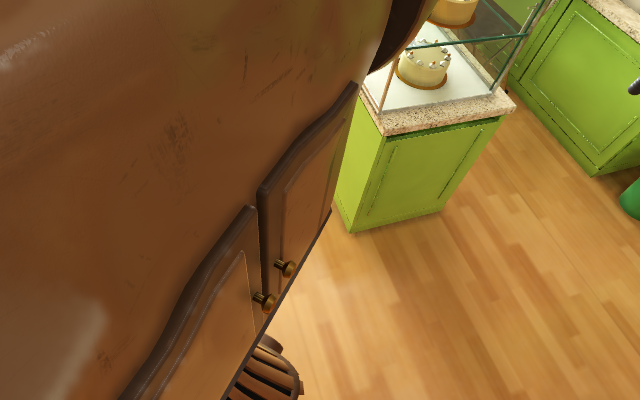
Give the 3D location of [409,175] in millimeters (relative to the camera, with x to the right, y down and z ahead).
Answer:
(359, -98, 1502)

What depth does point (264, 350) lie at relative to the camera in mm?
1137

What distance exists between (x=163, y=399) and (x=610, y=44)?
2.481 meters

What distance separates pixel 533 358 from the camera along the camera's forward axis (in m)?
1.535

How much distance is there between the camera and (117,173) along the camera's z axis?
0.078 meters

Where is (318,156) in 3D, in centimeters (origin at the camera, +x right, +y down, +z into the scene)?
(-0.1, -2.3, 19.8)

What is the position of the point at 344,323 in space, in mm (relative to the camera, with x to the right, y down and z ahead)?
(100, 506, 1533)

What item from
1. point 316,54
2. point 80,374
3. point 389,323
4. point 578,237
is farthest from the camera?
point 578,237

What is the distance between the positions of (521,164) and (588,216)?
0.429 metres

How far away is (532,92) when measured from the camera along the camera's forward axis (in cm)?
239.1

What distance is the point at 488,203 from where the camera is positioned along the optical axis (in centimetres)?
196.8

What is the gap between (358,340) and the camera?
59.07 inches

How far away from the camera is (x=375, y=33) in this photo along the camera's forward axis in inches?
8.29

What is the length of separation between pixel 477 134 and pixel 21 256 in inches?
59.85

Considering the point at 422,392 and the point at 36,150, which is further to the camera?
the point at 422,392

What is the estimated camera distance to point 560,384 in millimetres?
1488

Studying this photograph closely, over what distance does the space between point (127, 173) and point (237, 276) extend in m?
0.090

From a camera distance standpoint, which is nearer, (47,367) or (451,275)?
(47,367)

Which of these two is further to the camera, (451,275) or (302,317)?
(451,275)

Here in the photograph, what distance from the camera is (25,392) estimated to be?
7.5 cm

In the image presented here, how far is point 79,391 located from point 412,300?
5.393ft

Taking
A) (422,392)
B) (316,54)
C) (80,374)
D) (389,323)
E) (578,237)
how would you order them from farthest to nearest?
(578,237) → (389,323) → (422,392) → (316,54) → (80,374)

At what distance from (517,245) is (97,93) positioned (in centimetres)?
205.4
